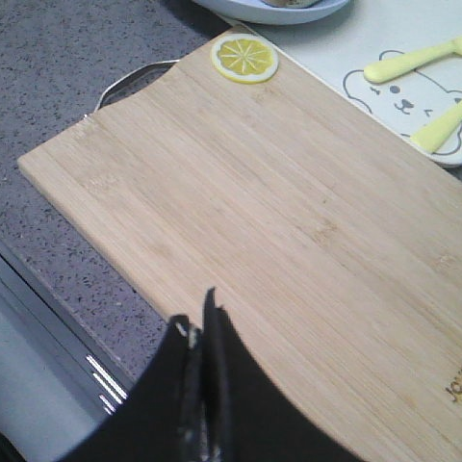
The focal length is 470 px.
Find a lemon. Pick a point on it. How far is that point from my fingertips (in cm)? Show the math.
Where the fingertips would meet: pixel (203, 350), depth ~ 11.7 cm
Lemon: pixel (244, 58), depth ~ 40.8 cm
Ahead = object depth - fingertip depth = 40.8 - 11.7 = 29.1 cm
Right of the fingertips ~ 4.3 cm
Down from the fingertips ~ -17.1 cm
Straight-line distance = sqrt(ahead**2 + right**2 + down**2) = sqrt(29.1**2 + 4.3**2 + (-17.1)**2) = 34.0 cm
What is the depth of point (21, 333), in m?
1.106
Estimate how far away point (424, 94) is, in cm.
43.5
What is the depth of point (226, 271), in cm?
30.9
